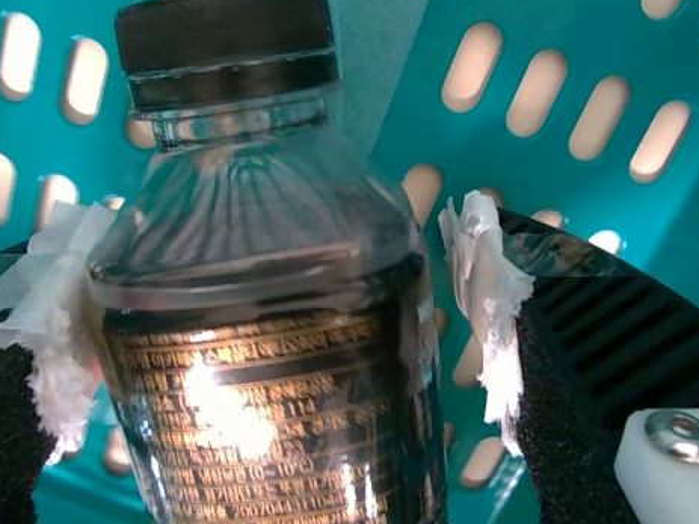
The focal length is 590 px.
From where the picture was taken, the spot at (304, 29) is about 0.095 m away.
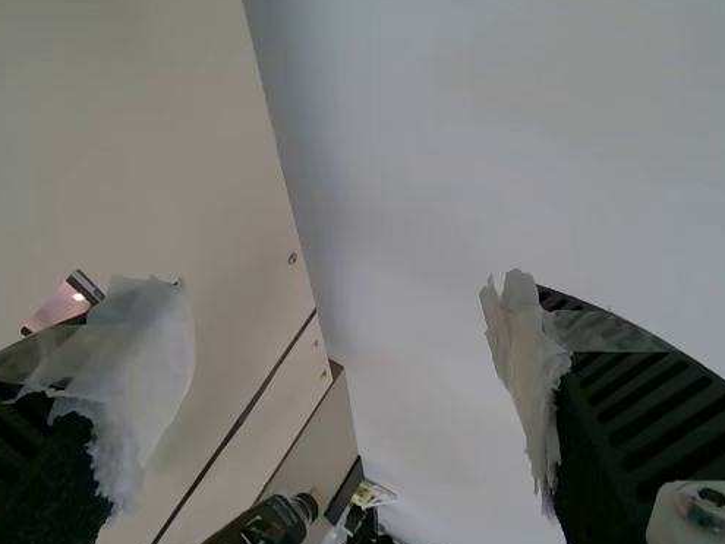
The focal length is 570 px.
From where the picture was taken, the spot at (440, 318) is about 0.690 m away.
